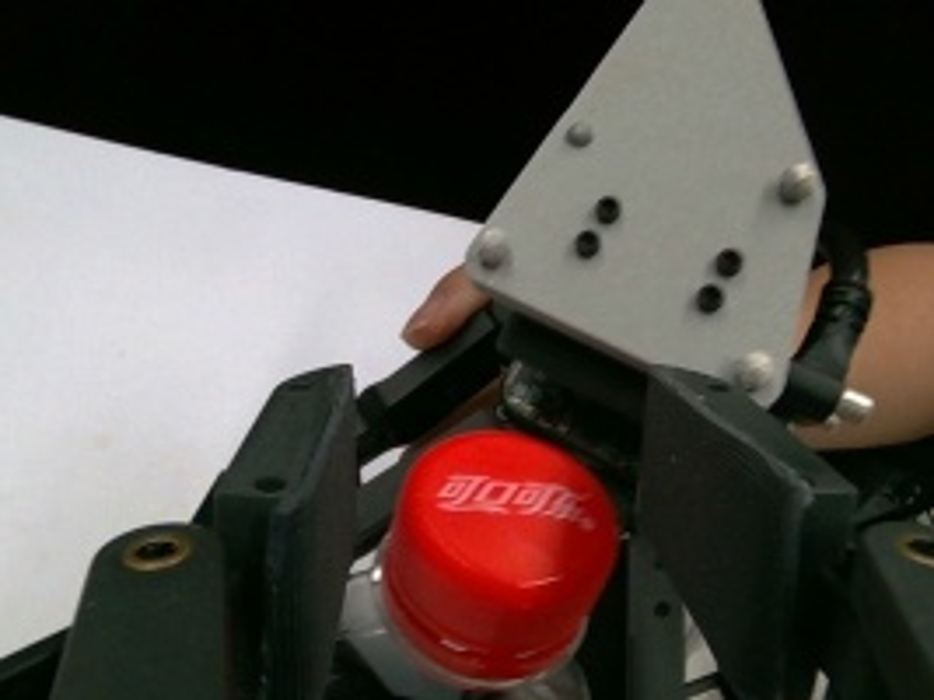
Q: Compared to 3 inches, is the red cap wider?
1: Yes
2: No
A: 2
